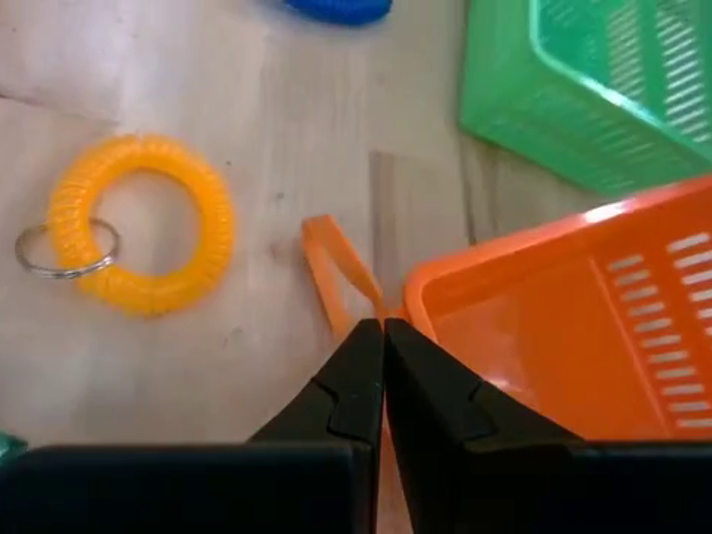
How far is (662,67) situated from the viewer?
0.764 feet

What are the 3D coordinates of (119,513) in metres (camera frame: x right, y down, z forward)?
(-0.018, 0.019, 0.037)

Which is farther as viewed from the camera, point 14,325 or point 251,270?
point 251,270

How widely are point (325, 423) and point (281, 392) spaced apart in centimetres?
8.6

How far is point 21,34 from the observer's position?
14.1 cm

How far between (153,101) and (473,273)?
0.114 meters

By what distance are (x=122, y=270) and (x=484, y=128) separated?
0.479ft

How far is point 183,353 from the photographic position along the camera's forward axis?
136 millimetres

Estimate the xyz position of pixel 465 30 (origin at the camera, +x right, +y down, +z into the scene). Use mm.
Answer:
(51, -112, 228)

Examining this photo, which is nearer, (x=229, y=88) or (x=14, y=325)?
(x=14, y=325)

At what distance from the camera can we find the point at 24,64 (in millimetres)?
139

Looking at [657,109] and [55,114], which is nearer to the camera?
[55,114]

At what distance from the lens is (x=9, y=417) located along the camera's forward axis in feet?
0.375

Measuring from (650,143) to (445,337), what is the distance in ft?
0.338

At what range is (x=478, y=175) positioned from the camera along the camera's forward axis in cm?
20.5

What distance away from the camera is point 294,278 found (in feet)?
0.513

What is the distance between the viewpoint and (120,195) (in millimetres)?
139

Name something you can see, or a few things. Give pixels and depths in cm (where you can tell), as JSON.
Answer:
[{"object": "thin orange rubber band", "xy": [331, 267]}, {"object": "orange tray", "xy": [616, 341], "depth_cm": 20.3}, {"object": "key ring", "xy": [143, 223]}]
